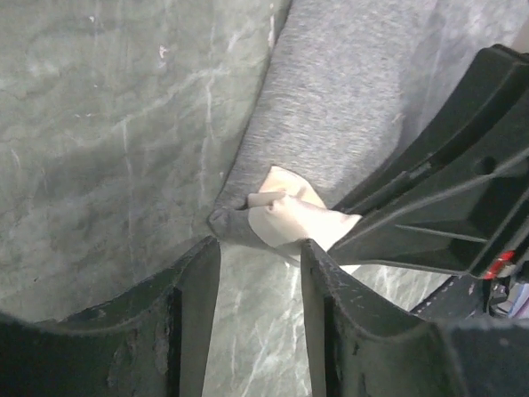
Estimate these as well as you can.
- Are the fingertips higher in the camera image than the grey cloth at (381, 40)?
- No.
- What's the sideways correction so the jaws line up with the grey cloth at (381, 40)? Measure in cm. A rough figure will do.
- 6 cm right.
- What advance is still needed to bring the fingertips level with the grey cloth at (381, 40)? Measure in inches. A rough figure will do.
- Around 4 in.
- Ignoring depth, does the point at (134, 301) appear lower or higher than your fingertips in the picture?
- Lower.
